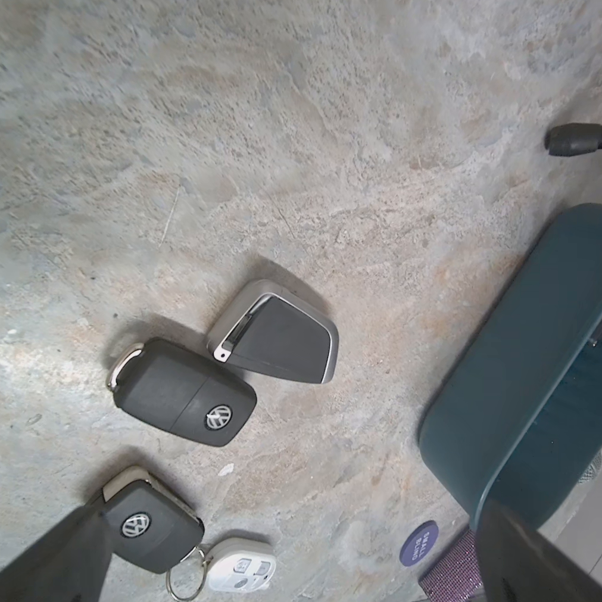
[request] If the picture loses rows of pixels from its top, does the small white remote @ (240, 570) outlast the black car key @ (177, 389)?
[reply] yes
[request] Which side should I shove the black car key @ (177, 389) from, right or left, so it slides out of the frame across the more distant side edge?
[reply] left
